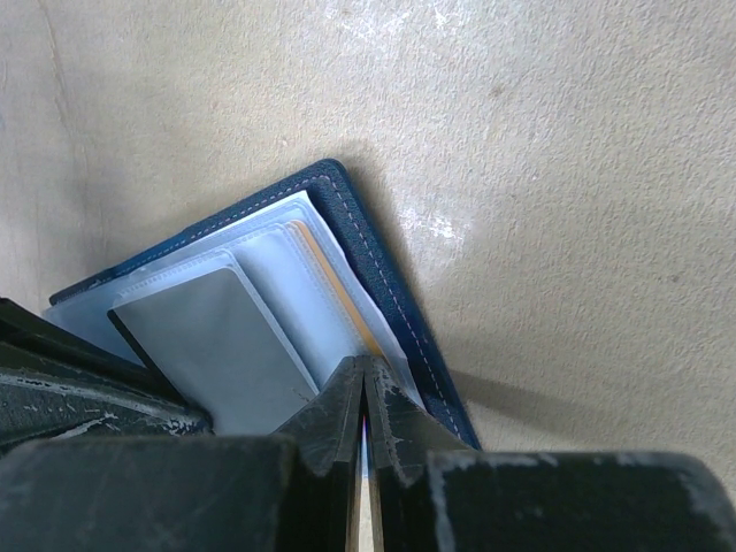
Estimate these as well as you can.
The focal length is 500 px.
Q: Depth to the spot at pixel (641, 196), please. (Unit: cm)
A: 10.4 centimeters
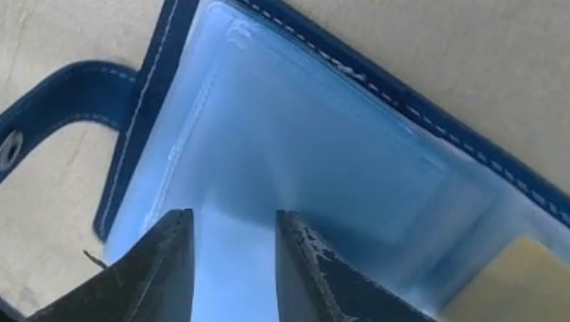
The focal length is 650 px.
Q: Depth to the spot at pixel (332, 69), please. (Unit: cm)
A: 13.2 centimeters
